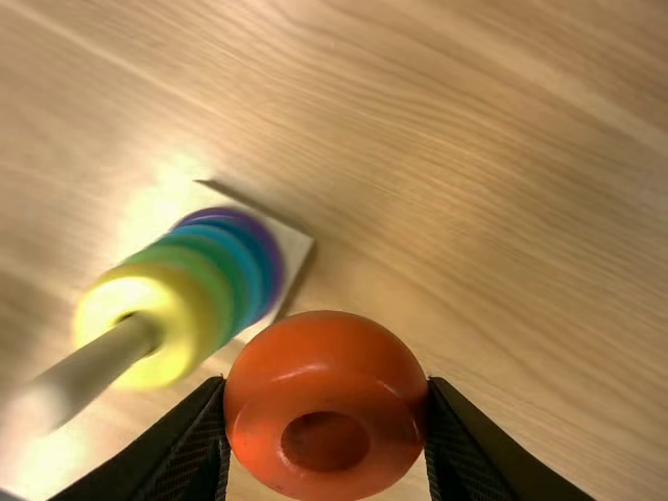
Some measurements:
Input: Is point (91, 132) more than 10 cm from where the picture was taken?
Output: yes
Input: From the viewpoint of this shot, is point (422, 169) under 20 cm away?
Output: no
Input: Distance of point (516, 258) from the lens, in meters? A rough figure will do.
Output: 0.27 m
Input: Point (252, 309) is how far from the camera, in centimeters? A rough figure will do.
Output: 21 cm
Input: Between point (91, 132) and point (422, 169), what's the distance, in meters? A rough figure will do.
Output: 0.22 m
